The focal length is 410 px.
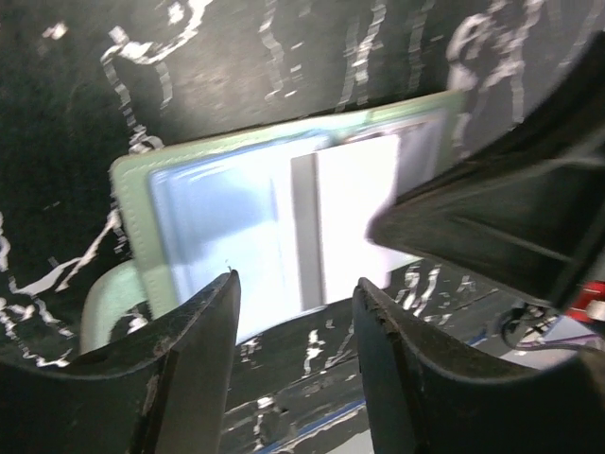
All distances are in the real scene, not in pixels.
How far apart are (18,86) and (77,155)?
0.02 m

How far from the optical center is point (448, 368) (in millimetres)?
62

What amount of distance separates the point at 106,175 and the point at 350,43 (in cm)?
10.0

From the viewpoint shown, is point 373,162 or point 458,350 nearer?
point 458,350

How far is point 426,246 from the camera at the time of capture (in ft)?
0.60

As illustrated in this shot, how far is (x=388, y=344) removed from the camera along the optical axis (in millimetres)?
88

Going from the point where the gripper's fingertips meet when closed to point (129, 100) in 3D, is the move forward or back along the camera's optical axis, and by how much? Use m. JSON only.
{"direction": "back", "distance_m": 0.024}

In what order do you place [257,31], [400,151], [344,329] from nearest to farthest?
[257,31] → [400,151] → [344,329]

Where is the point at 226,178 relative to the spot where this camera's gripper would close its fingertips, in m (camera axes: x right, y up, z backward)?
(-0.025, 0.037, -0.001)

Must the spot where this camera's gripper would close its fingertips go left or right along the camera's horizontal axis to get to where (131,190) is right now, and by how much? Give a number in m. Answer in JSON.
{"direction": "left", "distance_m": 0.055}

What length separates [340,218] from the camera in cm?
18.8

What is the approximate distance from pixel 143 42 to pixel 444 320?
30.5cm

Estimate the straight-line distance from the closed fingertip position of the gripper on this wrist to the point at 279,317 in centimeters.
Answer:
6.3

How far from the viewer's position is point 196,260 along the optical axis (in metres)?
0.16

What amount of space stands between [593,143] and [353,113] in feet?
0.28

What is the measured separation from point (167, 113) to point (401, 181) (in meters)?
0.11

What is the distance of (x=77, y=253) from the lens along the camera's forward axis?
0.14 m

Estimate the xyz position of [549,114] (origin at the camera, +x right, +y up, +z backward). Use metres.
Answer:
(0.098, 0.045, -0.162)

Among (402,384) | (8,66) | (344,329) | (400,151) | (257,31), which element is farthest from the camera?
(344,329)

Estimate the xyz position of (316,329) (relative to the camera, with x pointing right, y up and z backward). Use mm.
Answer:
(8, -62, -245)

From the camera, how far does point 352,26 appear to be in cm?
15.1

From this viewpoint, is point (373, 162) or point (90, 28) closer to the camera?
point (90, 28)

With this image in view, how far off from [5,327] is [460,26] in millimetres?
217

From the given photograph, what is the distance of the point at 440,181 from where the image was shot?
179mm

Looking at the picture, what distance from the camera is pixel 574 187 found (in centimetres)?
15.3

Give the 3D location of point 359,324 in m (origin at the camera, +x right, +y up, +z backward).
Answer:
(0.018, -0.031, -0.128)

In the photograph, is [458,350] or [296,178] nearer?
[458,350]
